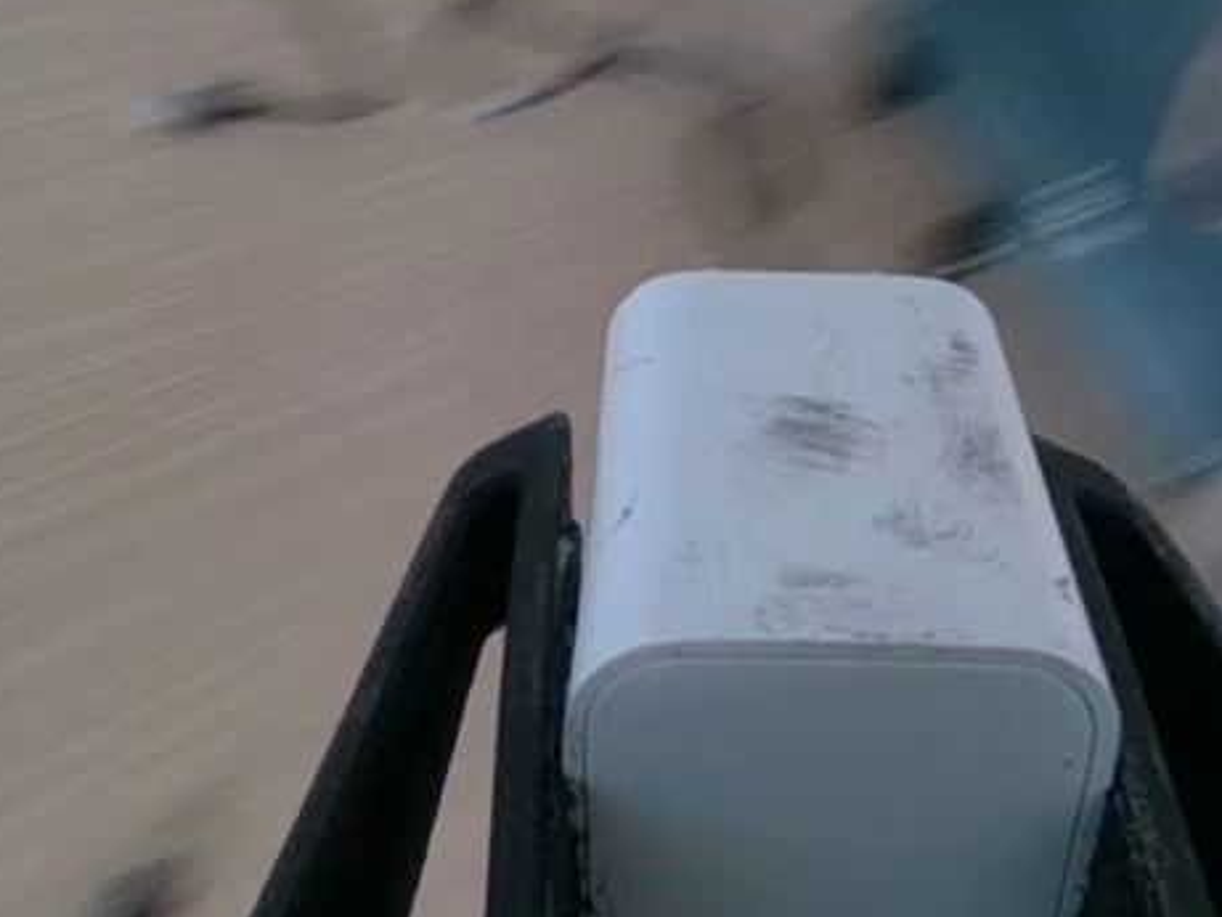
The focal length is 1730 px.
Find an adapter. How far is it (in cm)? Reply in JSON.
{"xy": [833, 756], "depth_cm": 9.3}
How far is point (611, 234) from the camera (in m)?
0.78
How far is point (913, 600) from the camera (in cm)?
9.3
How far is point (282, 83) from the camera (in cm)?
67.4
